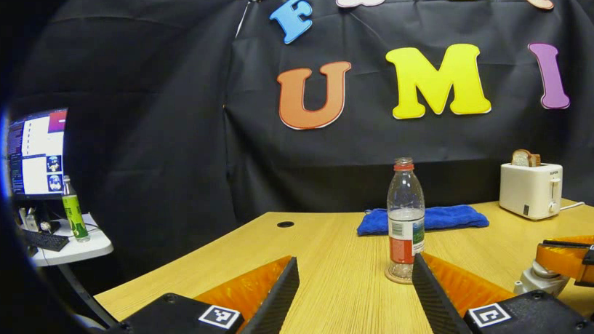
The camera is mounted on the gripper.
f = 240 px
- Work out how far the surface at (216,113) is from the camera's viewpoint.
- 86.7 centimetres.
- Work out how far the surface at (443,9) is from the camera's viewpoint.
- 54.9 centimetres.
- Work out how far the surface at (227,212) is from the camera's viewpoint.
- 86.2 centimetres.
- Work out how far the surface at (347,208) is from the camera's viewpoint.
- 74.1 centimetres.
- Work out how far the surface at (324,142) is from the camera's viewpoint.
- 75.0 centimetres.
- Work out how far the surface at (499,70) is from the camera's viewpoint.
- 46.5 centimetres.
